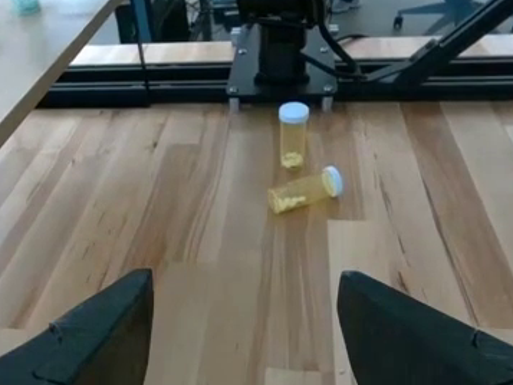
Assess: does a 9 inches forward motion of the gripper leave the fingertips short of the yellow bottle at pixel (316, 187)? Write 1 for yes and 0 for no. 1
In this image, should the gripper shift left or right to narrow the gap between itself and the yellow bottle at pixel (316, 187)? right
